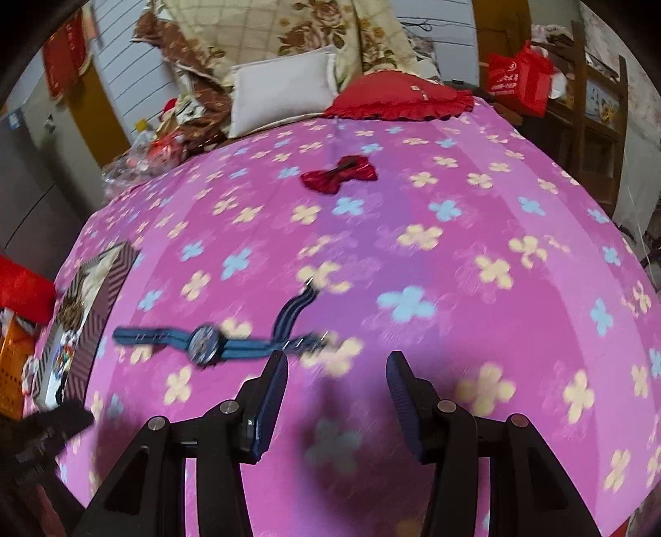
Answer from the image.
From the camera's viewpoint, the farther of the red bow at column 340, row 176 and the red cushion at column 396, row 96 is the red cushion.
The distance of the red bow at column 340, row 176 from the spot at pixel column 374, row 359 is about 25.1 cm.
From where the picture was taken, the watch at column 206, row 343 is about 20.2 cm away.
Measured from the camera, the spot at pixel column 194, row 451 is 6.2 cm away.
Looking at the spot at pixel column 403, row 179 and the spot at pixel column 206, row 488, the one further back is the spot at pixel column 403, row 179.
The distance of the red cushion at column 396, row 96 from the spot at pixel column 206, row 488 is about 67.8 cm.
